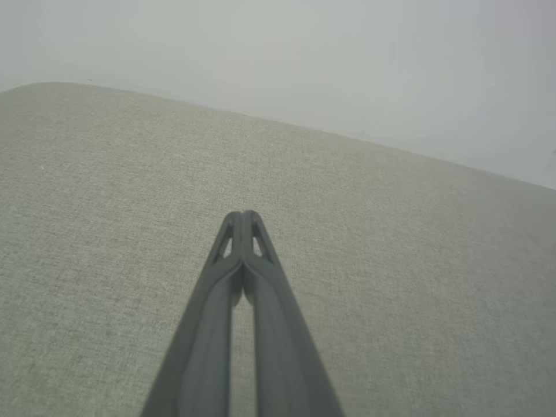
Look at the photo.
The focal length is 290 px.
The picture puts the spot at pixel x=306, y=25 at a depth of 53.9 cm.
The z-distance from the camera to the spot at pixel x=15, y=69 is 58.4 cm.
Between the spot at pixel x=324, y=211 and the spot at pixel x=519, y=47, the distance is 60.4 cm.
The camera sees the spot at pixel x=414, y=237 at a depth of 29.1 cm.
